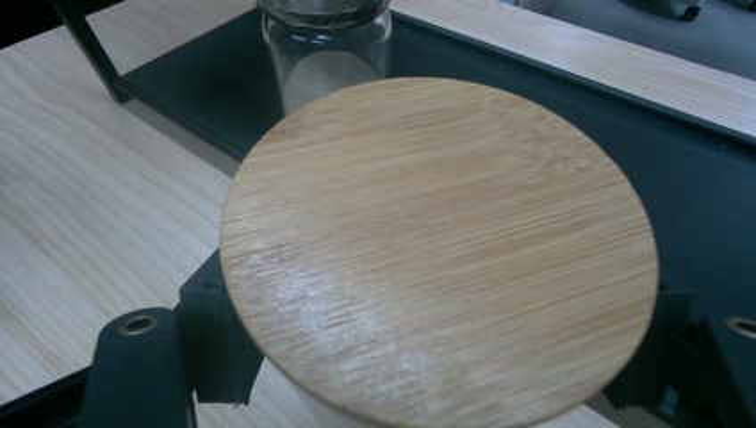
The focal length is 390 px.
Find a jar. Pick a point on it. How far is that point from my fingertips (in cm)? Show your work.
Where the fingertips would meet: at (408, 236), depth ≈ 11.2 cm
Jar: at (327, 36), depth ≈ 15.4 cm
Ahead = object depth - fingertip depth = 15.4 - 11.2 = 4.2 cm
Right of the fingertips ≈ -2.9 cm
Down from the fingertips ≈ -7.7 cm
Total distance = √(ahead² + right² + down²) = √(4.2² + (-2.9)² + (-7.7)²) = 9.2 cm
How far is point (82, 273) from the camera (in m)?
0.20
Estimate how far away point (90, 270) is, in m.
0.20
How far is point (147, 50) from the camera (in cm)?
32.0
